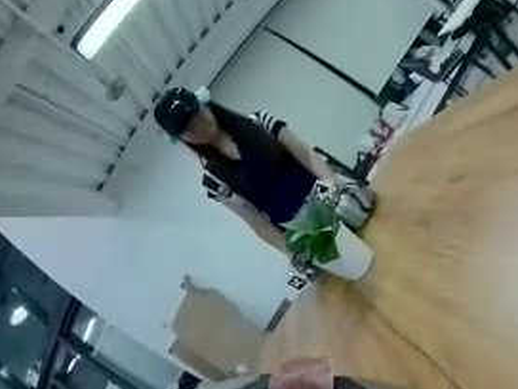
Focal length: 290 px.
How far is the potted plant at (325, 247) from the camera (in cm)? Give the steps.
Real size ≈ 10.7 cm
Edges: (309, 263), (346, 227)
Size in pixels = √((346 - 309)² + (263 - 227)²) = 52 px
Distance from the camera = focal length · real size / size in pixels = 290 · 10.7 / 52 = 59.7 cm
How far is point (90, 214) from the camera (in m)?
2.650
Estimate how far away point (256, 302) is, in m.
3.296
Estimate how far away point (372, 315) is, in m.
0.480
